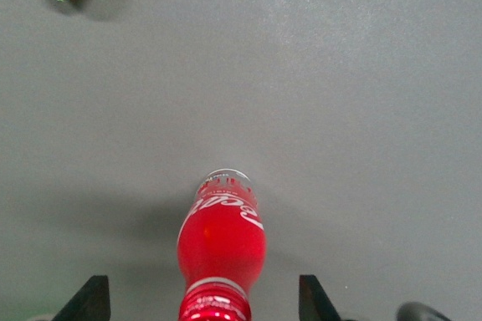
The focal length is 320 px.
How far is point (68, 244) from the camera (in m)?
0.303
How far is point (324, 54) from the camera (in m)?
0.266
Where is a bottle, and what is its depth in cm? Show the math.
Pixel: (221, 241)
Edge pixels: (180, 269), (261, 270)
Size in the image = √((261 − 180)² + (270 − 269)²) = 81 px
True size ≈ 4.0 cm
Distance = focal length × true size ÷ size in the image = 320 × 4.0 ÷ 81 = 15.8 cm
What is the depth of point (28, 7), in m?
0.262
